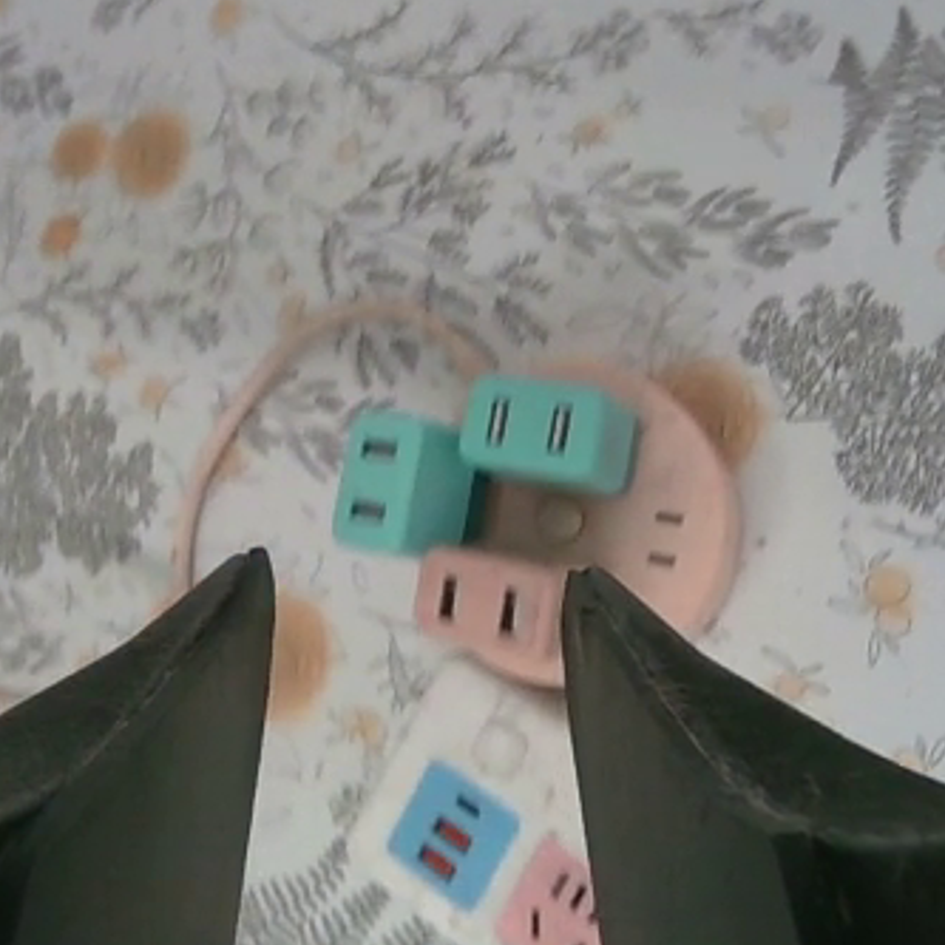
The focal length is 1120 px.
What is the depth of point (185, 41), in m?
0.480
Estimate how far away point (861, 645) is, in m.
0.333
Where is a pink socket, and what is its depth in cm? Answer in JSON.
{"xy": [665, 534], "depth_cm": 33.3}
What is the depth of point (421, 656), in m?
0.390
